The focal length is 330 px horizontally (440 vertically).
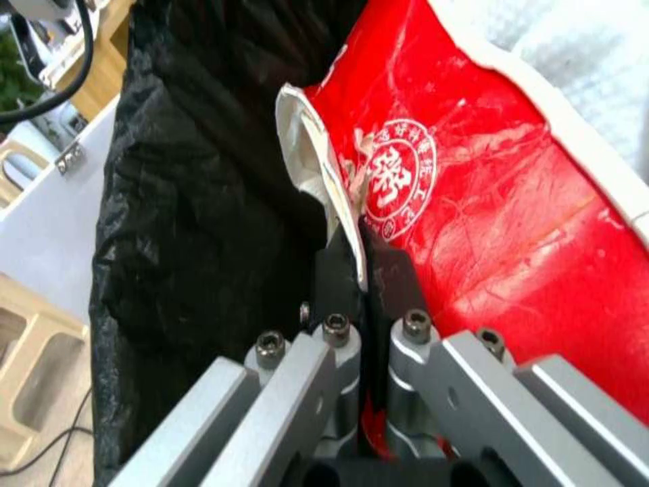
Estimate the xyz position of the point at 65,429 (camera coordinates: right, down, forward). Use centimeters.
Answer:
(-76.7, 41.6, 95.1)

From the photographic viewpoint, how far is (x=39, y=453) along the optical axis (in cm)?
94.8

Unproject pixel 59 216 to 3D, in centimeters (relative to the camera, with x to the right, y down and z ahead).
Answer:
(-39.8, -2.9, 48.4)

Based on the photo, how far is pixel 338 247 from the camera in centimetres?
12.4

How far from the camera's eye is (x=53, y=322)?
1083mm

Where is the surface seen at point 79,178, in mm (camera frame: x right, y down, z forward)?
(-356, -69, 468)

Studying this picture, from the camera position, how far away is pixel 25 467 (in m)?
0.949

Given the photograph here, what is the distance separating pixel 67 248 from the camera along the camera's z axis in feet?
1.674

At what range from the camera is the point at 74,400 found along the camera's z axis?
3.302 ft

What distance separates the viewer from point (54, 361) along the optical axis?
1.184m

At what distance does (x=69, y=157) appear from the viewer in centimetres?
45.1

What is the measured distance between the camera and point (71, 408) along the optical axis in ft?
3.252

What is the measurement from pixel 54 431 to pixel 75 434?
0.109m
